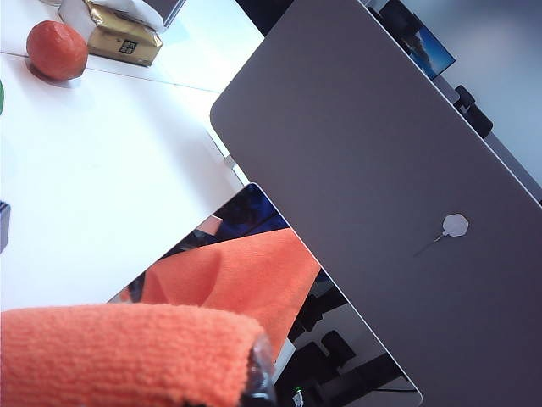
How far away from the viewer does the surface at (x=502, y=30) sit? 3450 millimetres
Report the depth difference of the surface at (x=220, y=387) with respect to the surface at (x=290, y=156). -562 millimetres
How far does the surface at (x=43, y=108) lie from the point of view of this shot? 498 millimetres
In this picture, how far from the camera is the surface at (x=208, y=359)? 82 millimetres
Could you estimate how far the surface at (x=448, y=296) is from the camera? 540 millimetres
